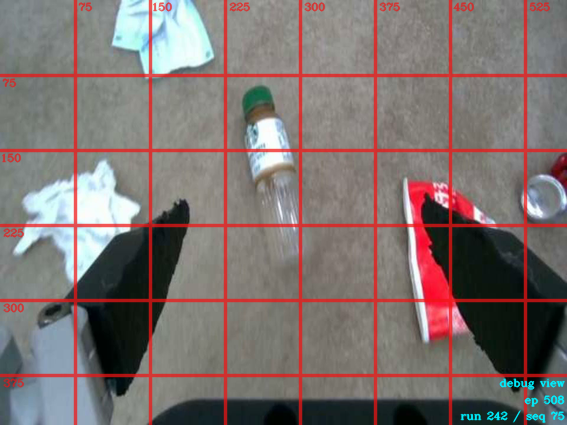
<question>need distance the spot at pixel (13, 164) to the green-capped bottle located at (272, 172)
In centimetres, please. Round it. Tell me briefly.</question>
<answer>Estimated: 28 cm.</answer>
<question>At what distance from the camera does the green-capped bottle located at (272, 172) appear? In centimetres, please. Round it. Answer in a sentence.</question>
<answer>It's roughly 33 cm from the lens.</answer>
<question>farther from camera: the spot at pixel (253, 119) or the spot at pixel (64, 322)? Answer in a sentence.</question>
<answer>The spot at pixel (253, 119) is more distant.</answer>
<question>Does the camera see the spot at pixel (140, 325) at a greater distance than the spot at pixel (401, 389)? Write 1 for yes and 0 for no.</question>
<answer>0</answer>
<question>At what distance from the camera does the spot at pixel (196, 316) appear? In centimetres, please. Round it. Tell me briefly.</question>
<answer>Somewhere near 32 cm.</answer>
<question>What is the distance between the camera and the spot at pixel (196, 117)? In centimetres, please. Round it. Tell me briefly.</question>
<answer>Estimated at 37 cm.</answer>
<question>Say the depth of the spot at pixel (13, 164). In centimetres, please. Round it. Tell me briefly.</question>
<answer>31 cm.</answer>
